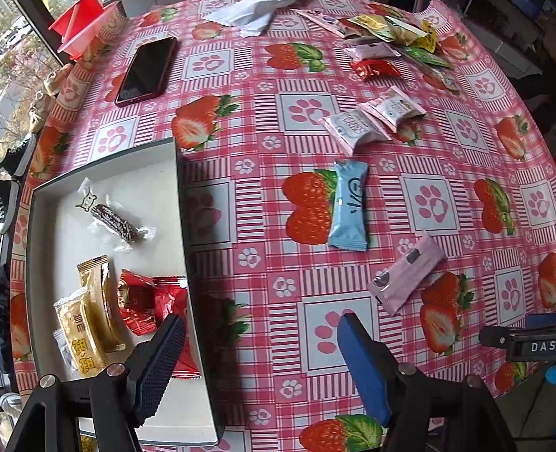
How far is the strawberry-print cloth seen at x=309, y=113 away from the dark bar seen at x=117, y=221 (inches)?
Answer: 9 inches
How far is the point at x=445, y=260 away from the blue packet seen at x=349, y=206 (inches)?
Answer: 5 inches
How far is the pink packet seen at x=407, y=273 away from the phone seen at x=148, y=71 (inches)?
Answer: 17 inches
